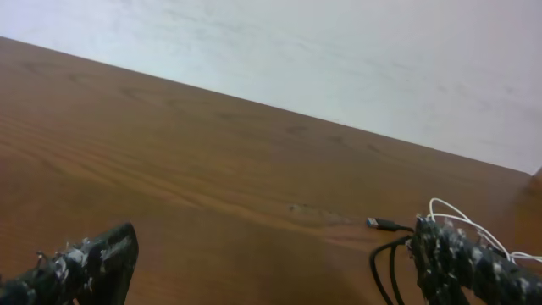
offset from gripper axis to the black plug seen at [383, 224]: 0.152 m right, then 0.170 m down
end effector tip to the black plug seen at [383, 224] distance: 0.319 m
